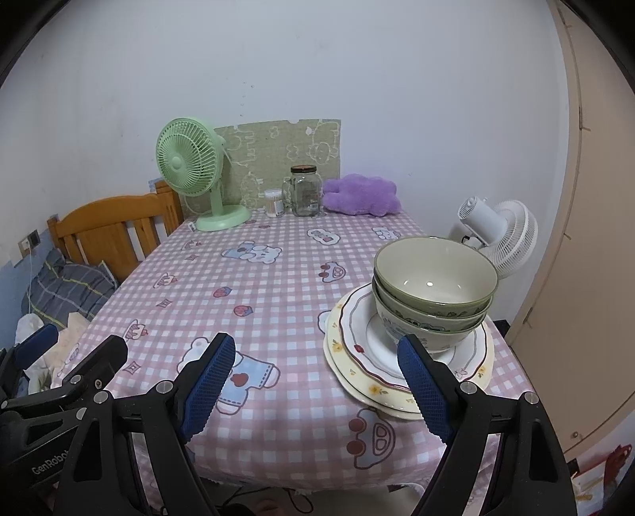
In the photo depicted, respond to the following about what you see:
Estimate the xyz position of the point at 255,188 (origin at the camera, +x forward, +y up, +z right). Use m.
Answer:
(0.739, 0.269, -0.192)

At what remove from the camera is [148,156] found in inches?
25.27

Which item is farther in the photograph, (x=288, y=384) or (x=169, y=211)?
(x=169, y=211)

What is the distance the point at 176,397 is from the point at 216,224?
24.76 inches

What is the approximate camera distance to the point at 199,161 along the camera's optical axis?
1.581 ft

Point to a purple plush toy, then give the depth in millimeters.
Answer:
(361, 195), 654 millimeters

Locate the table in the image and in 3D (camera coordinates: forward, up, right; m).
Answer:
(278, 286), at (0.409, -0.024, -0.062)

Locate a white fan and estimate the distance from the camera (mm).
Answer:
(500, 234), 586 mm

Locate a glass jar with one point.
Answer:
[306, 191]

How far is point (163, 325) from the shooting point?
12.73 inches

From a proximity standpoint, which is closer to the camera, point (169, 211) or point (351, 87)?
point (351, 87)

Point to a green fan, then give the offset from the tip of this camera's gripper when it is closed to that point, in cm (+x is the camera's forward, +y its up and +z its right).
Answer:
[195, 175], offset (37.6, 27.0, -29.1)

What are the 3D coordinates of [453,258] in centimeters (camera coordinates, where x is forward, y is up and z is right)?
(24.6, 1.5, 15.7)

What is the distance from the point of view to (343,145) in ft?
2.19

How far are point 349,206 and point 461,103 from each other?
0.56 meters

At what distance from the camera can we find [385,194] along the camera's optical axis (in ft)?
2.15

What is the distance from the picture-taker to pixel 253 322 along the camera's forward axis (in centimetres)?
33.4

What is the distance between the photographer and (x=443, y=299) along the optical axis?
0.24 metres

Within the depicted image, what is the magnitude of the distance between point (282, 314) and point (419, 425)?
9.29 inches

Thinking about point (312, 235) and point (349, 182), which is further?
point (349, 182)

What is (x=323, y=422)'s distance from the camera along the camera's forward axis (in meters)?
0.21

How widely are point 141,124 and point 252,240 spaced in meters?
0.64
